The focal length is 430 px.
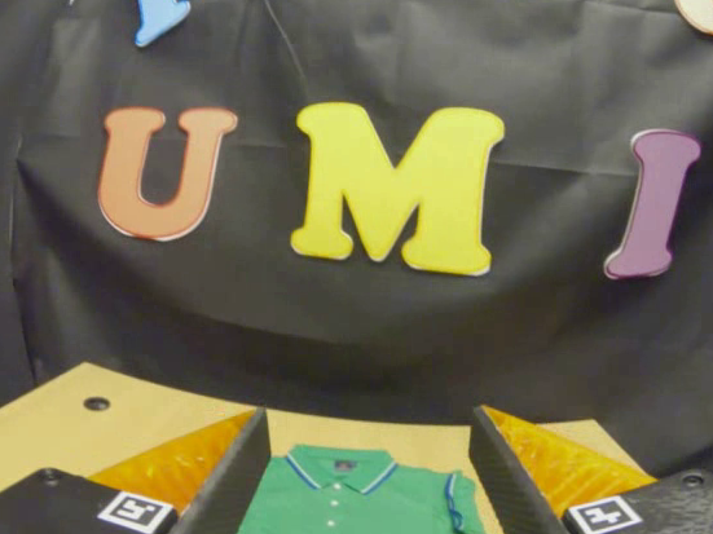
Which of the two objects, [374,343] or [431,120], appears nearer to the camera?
[431,120]

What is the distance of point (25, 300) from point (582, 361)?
1.258m

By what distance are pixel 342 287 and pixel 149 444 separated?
458 millimetres

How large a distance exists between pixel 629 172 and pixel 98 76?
3.781 feet

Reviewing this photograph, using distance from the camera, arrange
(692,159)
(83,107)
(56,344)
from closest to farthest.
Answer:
1. (692,159)
2. (83,107)
3. (56,344)

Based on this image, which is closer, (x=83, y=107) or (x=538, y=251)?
(x=538, y=251)

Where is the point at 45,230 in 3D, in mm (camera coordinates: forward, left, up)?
(792, 750, 77)

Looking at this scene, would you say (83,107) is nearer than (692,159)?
No

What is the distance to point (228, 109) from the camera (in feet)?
2.350

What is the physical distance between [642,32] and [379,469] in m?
1.037

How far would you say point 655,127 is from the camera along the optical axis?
22.71 inches

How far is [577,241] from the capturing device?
0.641 m

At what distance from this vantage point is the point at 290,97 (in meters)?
0.701

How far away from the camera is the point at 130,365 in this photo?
82.9 cm

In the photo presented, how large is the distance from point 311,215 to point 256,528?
0.571 metres

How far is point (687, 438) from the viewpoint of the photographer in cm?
57.0

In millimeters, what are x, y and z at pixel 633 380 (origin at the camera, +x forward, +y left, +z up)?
(676, -552, -277)

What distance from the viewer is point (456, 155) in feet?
2.160

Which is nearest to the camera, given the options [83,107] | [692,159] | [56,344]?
[692,159]

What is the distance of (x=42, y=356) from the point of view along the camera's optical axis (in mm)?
833

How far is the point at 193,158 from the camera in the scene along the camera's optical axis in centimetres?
72.9

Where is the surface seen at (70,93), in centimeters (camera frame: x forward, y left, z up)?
(74.0, 70.0, 44.9)

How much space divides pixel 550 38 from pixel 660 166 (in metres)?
0.342
